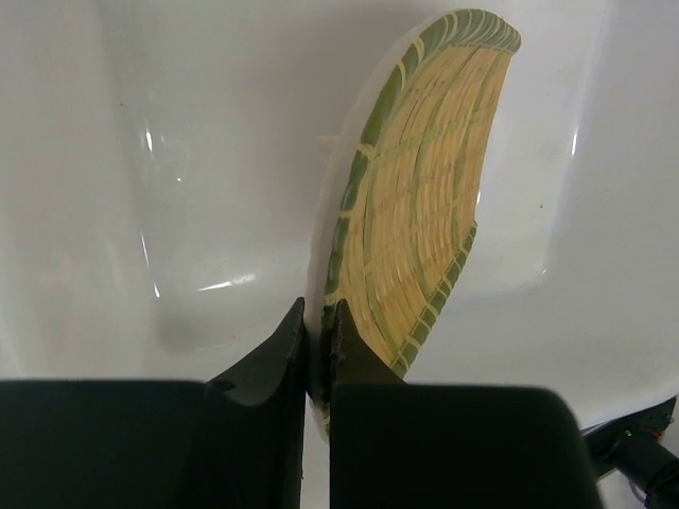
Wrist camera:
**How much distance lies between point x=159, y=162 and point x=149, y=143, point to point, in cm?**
roughly 1.1cm

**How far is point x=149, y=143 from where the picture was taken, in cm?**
roughly 22.4cm

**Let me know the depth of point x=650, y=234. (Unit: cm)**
roughly 28.1cm

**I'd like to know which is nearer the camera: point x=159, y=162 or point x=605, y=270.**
point x=159, y=162

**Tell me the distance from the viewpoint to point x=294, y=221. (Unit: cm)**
roughly 27.4cm

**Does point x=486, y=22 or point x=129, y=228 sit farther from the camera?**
point x=129, y=228

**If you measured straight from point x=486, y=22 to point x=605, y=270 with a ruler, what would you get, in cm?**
roughly 22.7cm

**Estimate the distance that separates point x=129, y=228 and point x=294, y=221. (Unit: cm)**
roughly 9.8cm

